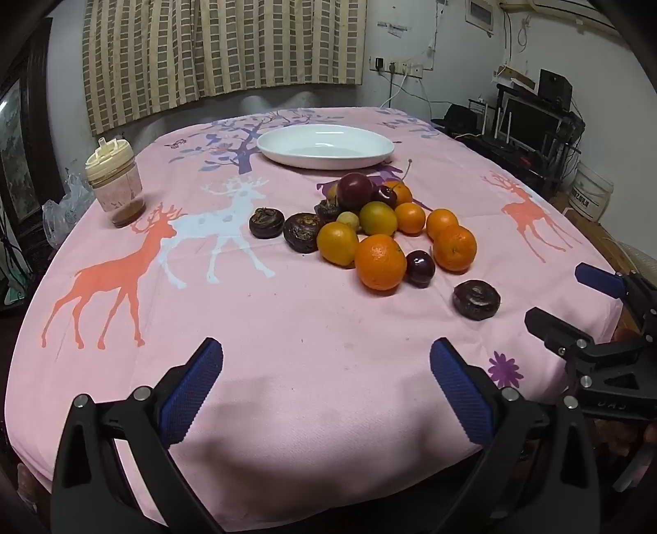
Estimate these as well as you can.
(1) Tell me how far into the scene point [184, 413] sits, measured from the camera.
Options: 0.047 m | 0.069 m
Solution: 0.069 m
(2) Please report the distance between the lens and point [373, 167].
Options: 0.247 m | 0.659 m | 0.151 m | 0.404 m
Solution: 0.404 m
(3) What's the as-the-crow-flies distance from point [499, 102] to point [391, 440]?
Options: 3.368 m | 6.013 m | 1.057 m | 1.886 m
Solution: 1.886 m
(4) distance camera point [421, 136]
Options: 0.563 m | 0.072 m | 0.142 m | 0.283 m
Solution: 0.563 m
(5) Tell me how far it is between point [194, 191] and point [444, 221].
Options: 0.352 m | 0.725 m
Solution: 0.352 m
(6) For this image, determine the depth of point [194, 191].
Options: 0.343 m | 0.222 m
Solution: 0.343 m
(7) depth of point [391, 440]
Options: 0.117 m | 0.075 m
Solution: 0.117 m
